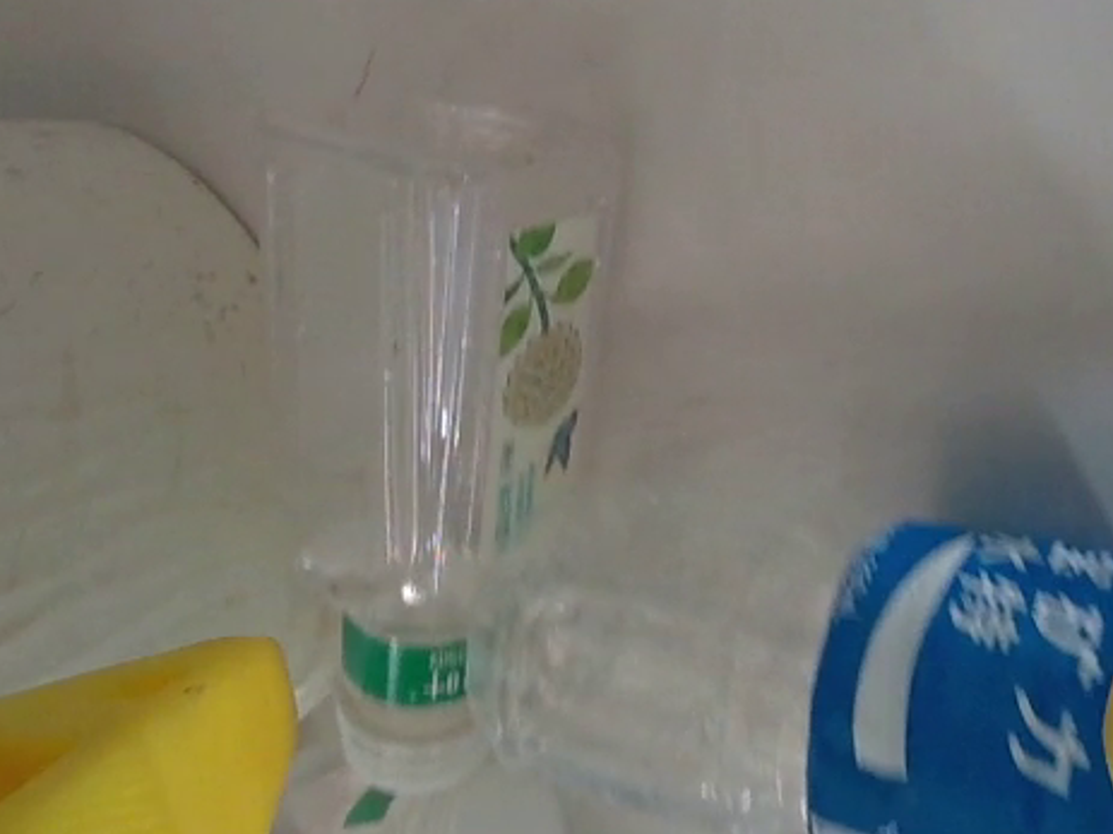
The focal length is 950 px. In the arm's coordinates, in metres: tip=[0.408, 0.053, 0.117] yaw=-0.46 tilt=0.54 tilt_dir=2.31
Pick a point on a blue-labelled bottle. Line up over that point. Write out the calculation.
Blue-labelled bottle: pixel (972, 707)
Where the gripper would land: (960, 403)
Gap right in the picture ~ 0.017 m
Gap up in the picture ~ -0.028 m
Picture right, in the arm's axes = (cos(yaw), sin(yaw)) = (cos(-0.46), sin(-0.46)) = (0.896, -0.444)
Picture up, in the arm's axes = (-sin(yaw), cos(yaw)) = (0.444, 0.896)
Move = gap right * picture right + gap up * picture up = 0.017 * (0.896, -0.444) + (-0.028) * (0.444, 0.896) = (0.003, -0.033) m
Target = tip + move = (0.408, 0.053) + (0.003, -0.033) = (0.411, 0.020) m
Distance to move = sqrt(0.003**2 + (-0.033)**2) = 0.033 m
Lined up before moving (within 0.02 m)? 0.033 >= 0.02, so no
